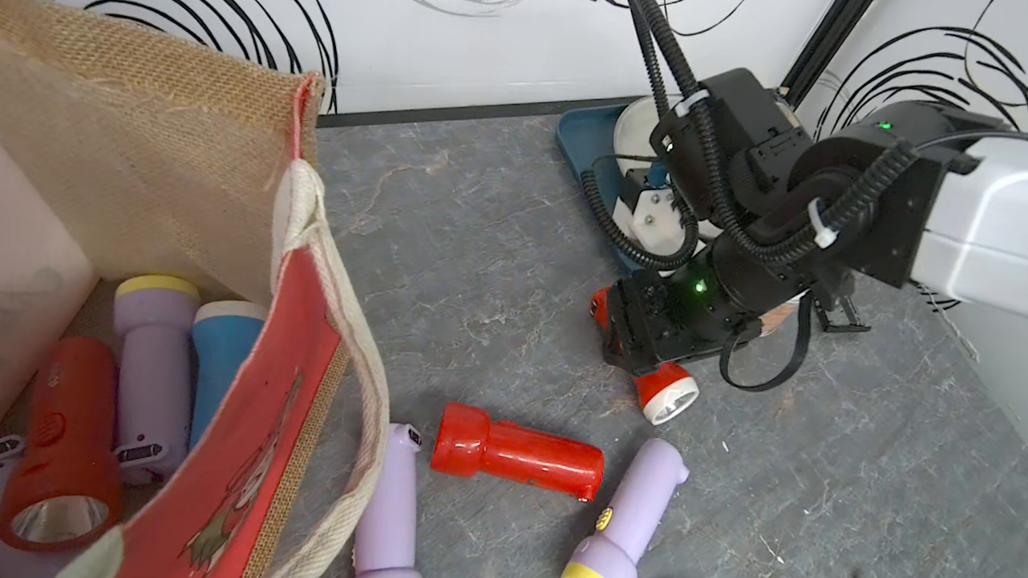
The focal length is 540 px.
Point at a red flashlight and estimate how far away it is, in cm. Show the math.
Position in the image: (477, 445)
Edge pixels: (439, 435), (602, 475)
Size in pixels = √((602 − 439)² + (475 − 435)²) = 168 px
True size ≈ 11.8 cm
Distance = focal length × true size ÷ size in pixels = 540 × 11.8 ÷ 168 = 37.9 cm
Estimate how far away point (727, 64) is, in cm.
71.9
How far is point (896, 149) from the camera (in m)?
0.219
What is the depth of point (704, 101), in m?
0.301
